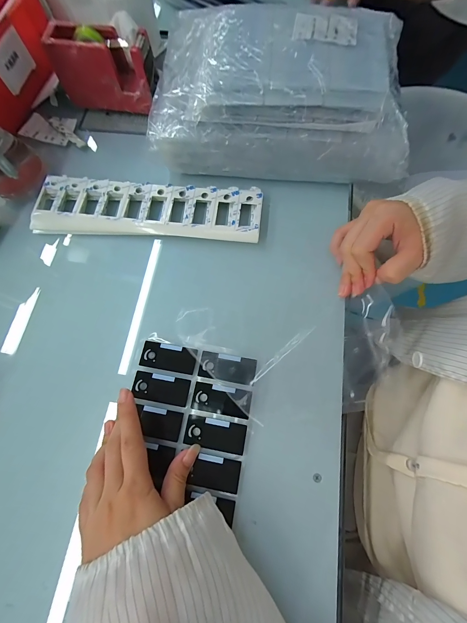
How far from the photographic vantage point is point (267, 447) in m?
0.261

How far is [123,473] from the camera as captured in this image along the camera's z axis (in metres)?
0.218

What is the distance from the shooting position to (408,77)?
3.134ft

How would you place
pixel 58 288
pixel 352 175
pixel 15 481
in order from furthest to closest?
pixel 58 288 → pixel 15 481 → pixel 352 175

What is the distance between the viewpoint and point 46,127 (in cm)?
39.6

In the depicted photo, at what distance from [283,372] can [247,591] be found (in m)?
0.170

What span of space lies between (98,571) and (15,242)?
530mm

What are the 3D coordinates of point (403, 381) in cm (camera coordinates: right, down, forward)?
(21.4, 8.8, 33.6)

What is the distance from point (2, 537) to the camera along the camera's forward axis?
15.96 inches

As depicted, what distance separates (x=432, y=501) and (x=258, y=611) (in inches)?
6.34

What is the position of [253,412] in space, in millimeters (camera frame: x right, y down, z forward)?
(21, 101, 269)

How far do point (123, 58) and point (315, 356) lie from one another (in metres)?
0.460

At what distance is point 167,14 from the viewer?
1.676 feet

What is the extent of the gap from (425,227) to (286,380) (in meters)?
0.194

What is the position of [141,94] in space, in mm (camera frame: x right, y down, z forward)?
(-129, -305, 376)

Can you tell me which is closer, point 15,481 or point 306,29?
point 306,29

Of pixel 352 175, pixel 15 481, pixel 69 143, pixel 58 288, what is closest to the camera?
pixel 352 175

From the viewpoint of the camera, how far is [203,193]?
0.342 m

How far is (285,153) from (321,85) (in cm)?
6.7

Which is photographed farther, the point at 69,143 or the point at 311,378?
the point at 69,143

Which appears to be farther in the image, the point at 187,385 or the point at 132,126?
the point at 132,126

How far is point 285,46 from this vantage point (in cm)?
29.0

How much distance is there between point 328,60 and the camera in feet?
0.932
